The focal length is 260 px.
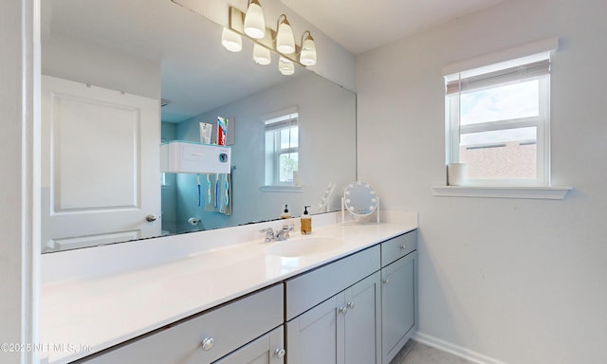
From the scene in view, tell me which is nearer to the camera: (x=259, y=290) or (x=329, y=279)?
(x=259, y=290)

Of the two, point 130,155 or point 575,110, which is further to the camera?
point 575,110

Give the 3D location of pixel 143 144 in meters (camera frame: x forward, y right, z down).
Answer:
(1.07, -0.66, -0.15)

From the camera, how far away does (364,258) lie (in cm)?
137

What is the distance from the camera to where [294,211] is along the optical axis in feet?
5.80

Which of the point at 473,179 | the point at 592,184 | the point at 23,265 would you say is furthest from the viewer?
the point at 473,179

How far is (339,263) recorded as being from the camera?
1.20m

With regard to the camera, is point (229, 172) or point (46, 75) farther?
point (229, 172)

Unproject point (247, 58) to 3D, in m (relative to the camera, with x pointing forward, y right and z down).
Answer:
(1.50, -0.32, -0.71)

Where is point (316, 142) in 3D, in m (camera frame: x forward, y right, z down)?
(1.96, 0.10, -0.29)

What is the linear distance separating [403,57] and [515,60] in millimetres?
695

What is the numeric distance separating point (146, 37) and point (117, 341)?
111cm

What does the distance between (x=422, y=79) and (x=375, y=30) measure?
0.49m

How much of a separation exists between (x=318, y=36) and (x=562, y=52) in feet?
4.69

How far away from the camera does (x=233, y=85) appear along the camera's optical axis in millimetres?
1448

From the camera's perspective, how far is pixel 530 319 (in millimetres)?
1531

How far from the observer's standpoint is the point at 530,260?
60.1 inches

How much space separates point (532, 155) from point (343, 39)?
1484 millimetres

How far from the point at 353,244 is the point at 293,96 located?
3.43ft

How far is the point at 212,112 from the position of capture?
4.29 ft

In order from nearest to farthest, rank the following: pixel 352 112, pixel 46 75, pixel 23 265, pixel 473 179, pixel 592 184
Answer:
pixel 23 265
pixel 46 75
pixel 592 184
pixel 473 179
pixel 352 112

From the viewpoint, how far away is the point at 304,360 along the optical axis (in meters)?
1.00

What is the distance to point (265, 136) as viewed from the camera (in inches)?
63.5
